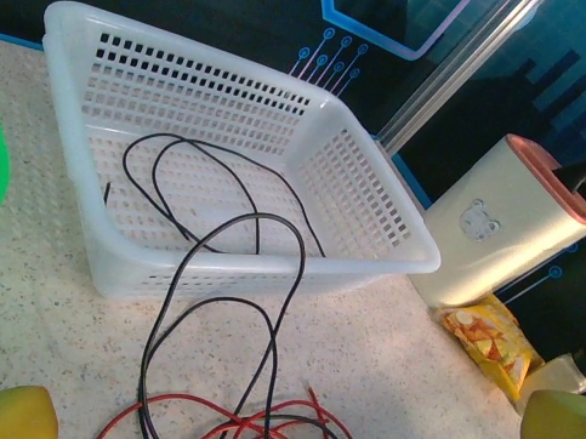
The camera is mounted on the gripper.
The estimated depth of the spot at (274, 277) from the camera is 0.375 meters.
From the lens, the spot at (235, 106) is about 0.522 meters away.
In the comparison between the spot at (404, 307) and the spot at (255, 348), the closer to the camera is the spot at (255, 348).
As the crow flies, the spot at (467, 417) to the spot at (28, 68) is 0.578 meters.
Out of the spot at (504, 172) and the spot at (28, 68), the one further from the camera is the spot at (504, 172).
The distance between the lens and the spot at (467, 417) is 0.503 meters.
